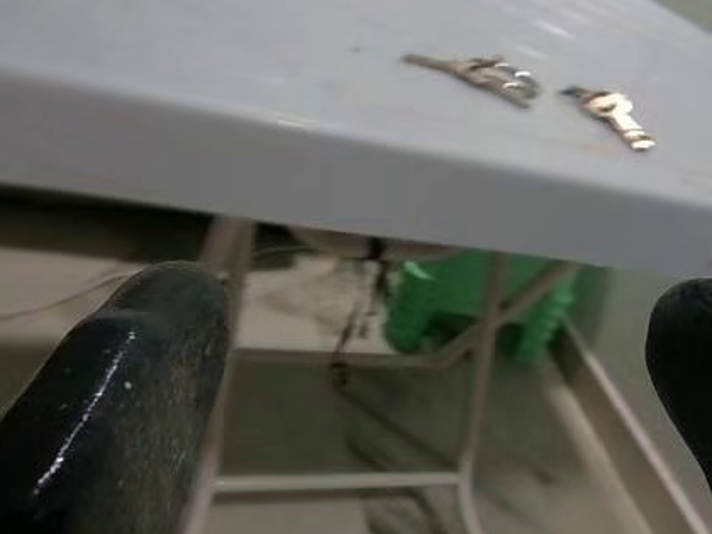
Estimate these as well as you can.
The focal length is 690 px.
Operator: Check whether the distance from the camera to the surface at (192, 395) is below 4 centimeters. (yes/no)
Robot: No
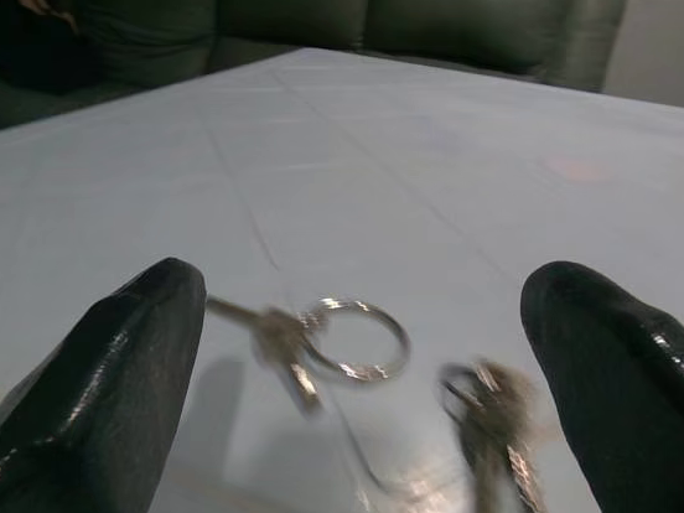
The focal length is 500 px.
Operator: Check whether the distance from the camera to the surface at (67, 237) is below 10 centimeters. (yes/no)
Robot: No
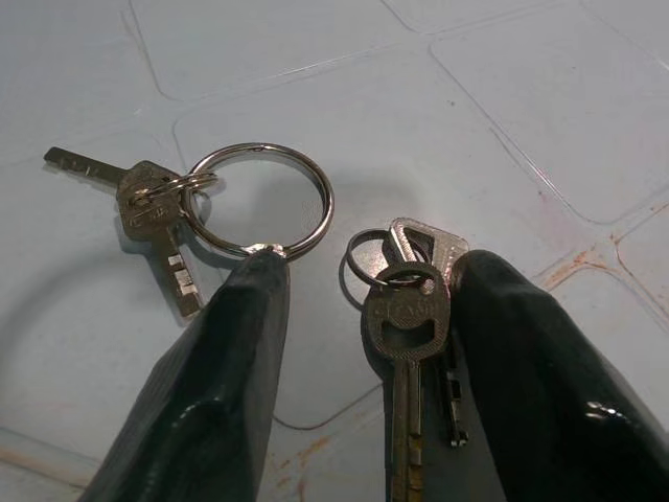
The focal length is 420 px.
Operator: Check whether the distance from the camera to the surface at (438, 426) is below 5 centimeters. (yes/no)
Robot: No
